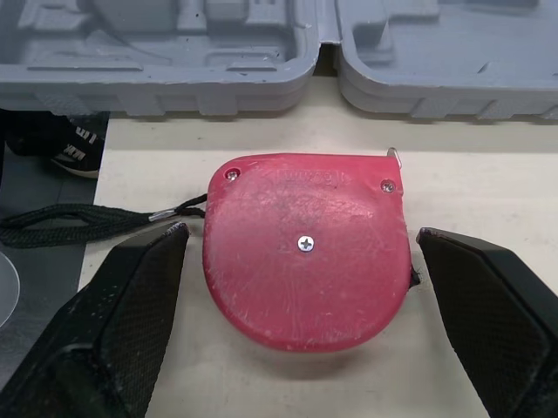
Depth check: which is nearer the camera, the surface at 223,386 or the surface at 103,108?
Measured from the camera, the closer of the surface at 223,386 and the surface at 103,108 is the surface at 223,386.
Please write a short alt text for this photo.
A red tape measure with a black wrist strap sits between two black gripper fingers, with a grey plastic case behind it.
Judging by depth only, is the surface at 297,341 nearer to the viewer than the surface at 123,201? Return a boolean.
true
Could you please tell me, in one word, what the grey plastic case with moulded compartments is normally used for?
Storage
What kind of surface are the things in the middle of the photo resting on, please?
A pale, cream-coloured tabletop
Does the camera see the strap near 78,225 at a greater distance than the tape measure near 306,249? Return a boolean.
true
